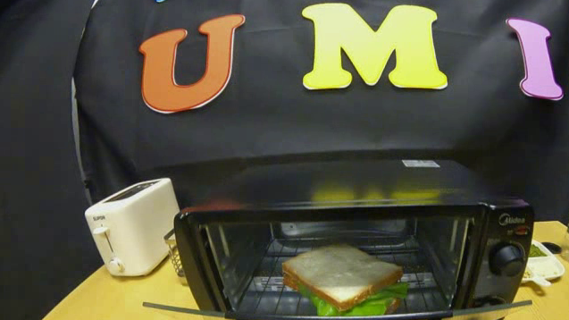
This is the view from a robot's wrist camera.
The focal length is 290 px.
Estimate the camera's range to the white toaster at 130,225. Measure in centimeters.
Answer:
About 44.8 centimeters.
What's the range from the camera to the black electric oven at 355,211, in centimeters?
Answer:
20.6 centimeters.
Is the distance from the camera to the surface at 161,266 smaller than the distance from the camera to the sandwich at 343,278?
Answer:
No.
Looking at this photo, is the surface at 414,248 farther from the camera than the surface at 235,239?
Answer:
Yes.
